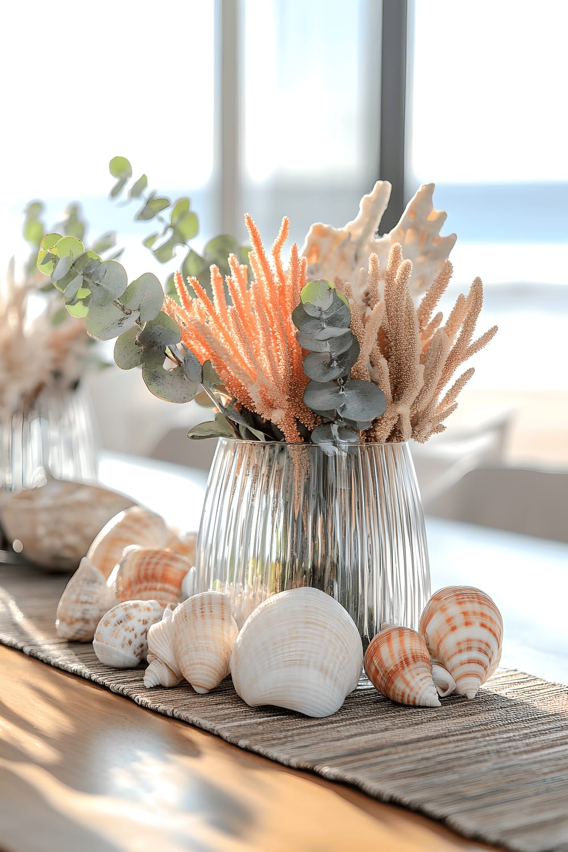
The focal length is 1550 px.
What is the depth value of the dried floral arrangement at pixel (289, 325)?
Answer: About 103.5 cm
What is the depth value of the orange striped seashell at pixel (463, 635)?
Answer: About 100.6 cm
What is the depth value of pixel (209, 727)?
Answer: About 94.5 cm
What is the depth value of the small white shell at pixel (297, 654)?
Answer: About 95.0 cm
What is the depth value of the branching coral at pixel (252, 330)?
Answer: About 104.7 cm
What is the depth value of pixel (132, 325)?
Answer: About 102.5 cm
